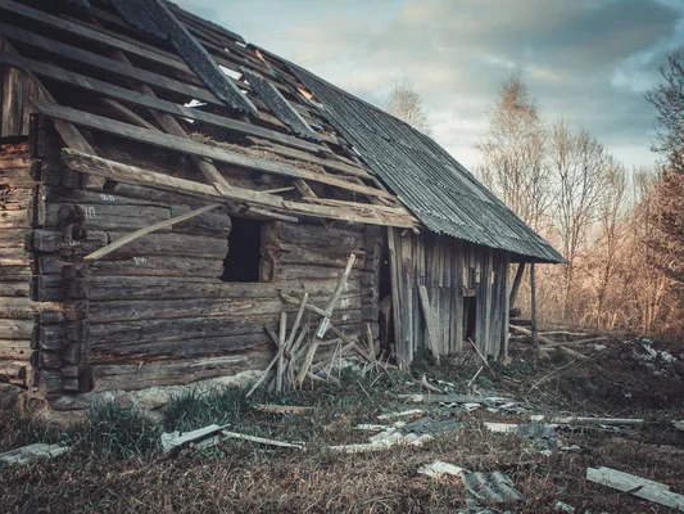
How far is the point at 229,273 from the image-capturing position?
9.83m

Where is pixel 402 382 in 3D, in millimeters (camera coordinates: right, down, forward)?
(1023, 2122, 8673)

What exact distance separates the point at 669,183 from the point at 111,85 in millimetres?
18965

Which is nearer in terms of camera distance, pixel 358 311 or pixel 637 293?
pixel 358 311

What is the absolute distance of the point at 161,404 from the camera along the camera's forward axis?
577 centimetres

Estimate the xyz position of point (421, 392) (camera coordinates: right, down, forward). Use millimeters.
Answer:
(1284, 2184, 8252)

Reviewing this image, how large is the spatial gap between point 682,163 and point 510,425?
13.7m

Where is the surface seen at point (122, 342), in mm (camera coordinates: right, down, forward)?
(-2414, 939, 5622)

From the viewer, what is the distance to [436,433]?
5630 mm

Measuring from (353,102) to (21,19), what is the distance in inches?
355

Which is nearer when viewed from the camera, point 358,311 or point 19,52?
point 19,52

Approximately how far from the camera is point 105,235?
5.50 metres

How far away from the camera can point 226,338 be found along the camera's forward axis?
670 centimetres

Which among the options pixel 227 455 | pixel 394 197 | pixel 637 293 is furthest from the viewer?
pixel 637 293

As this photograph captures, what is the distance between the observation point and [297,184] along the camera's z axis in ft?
24.6

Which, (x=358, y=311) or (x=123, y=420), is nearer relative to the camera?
(x=123, y=420)

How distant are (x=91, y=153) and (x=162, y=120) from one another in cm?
126

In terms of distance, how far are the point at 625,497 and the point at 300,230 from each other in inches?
206

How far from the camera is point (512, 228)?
13.6 m

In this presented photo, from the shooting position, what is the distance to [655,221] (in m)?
19.2

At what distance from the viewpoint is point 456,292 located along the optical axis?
37.1 ft

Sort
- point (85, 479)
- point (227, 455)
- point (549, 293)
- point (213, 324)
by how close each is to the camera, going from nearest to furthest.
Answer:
point (85, 479)
point (227, 455)
point (213, 324)
point (549, 293)

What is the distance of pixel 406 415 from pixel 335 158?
4323 millimetres
